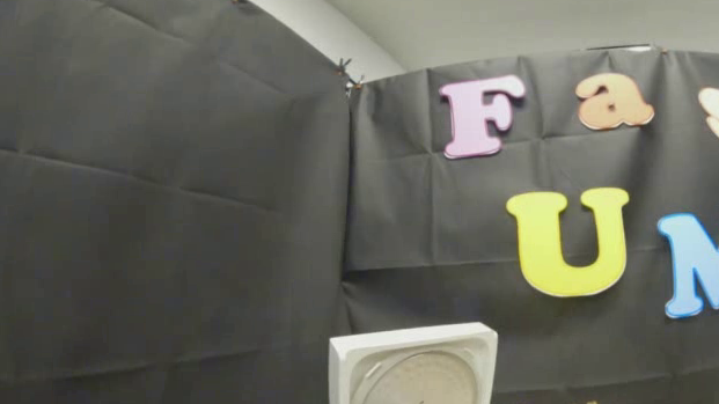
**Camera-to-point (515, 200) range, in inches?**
Roughly 38.7 inches.

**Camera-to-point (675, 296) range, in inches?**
Roughly 26.7 inches.

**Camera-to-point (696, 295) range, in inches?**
Roughly 25.5 inches.

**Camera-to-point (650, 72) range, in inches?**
Roughly 38.2 inches.

